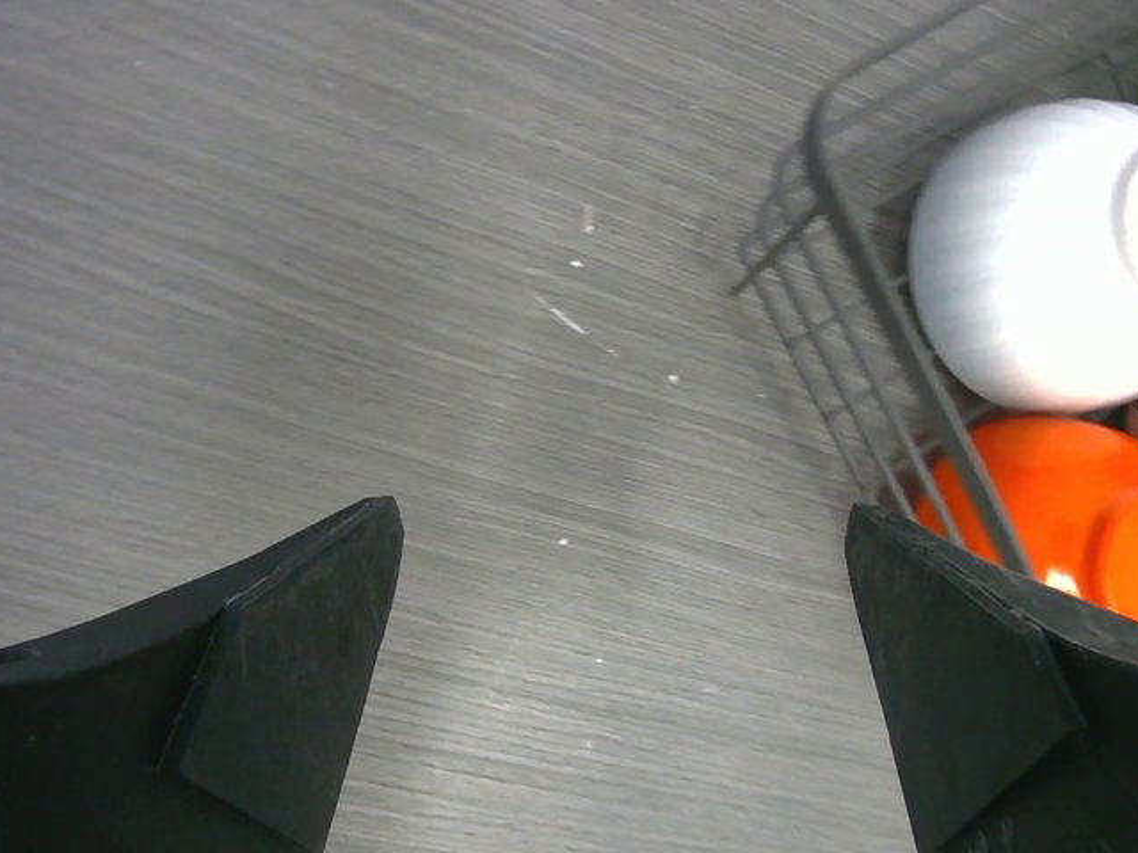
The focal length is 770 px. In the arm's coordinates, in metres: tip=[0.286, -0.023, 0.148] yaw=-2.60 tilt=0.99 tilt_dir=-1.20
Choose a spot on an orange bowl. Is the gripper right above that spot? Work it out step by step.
Orange bowl: at (1119, 532)
Spot straight below the gripper: (531, 514)
Gap right in the picture: about 0.174 m
Gap up in the picture: about -0.006 m
Picture right, in the arm's axes = (cos(yaw), sin(yaw)) = (cos(-2.60), sin(-2.60)) = (-0.857, -0.516)
Picture up, in the arm's axes = (-sin(yaw), cos(yaw)) = (0.516, -0.857)
Move = gap right * picture right + gap up * picture up = 0.174 * (-0.857, -0.516) + (-0.006) * (0.516, -0.857) = (-0.152, -0.085) m
New position = tip + move = (0.286, -0.023) + (-0.152, -0.085) = (0.134, -0.108) m
Distance to move = sqrt((-0.152)^2 + (-0.085)^2) = 0.174 m
Lined up (within 0.02 m)? 0.174 >= 0.02, so no
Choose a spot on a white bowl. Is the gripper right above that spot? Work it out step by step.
White bowl: at (1081, 244)
Spot straight below the gripper: (531, 514)
Gap right in the picture: about 0.162 m
Gap up in the picture: about 0.086 m
Picture right, in the arm's axes = (cos(yaw), sin(yaw)) = (cos(-2.60), sin(-2.60)) = (-0.857, -0.516)
Picture up, in the arm's axes = (-sin(yaw), cos(yaw)) = (0.516, -0.857)
Move = gap right * picture right + gap up * picture up = 0.162 * (-0.857, -0.516) + 0.086 * (0.516, -0.857) = (-0.094, -0.157) m
New position = tip + move = (0.286, -0.023) + (-0.094, -0.157) = (0.192, -0.180) m
Distance to move = sqrt((-0.094)^2 + (-0.157)^2) = 0.183 m
Lined up (within 0.02 m)? 0.183 >= 0.02, so no
